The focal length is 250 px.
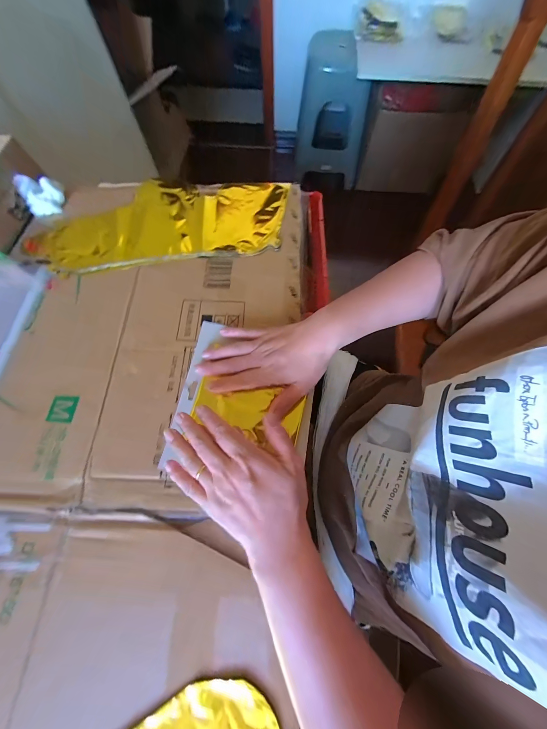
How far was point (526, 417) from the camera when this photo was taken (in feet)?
0.554

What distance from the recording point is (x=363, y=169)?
4.942ft

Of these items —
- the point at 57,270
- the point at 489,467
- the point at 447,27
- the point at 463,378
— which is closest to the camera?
the point at 489,467

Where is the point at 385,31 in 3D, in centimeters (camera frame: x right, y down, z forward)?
(51.3, -152.5, 114.0)

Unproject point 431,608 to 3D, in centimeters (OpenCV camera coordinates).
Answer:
(11.6, 17.9, 18.2)

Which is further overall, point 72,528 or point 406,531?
point 72,528

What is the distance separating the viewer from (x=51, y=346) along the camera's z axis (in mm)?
348

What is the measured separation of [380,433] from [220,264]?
0.340 meters

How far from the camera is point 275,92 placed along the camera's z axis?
200.9 cm

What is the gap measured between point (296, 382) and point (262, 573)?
0.586ft

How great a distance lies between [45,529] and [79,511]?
1.47 inches

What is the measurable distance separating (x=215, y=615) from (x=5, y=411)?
0.344 m

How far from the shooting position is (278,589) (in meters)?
0.190

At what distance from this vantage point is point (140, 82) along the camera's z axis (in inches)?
43.44

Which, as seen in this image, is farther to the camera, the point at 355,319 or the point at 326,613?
the point at 355,319

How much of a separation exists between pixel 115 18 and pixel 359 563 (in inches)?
68.58

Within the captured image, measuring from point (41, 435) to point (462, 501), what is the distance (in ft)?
1.436

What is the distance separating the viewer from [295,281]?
0.376 metres

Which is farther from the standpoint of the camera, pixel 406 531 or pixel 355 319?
pixel 355 319

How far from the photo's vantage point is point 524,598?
5.31 inches

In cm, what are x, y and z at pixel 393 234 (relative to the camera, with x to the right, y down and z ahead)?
(86.7, -93.9, 180.1)

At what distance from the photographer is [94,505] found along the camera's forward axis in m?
0.274

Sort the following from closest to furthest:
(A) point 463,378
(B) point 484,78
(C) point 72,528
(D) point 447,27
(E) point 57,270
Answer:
(A) point 463,378, (C) point 72,528, (E) point 57,270, (B) point 484,78, (D) point 447,27
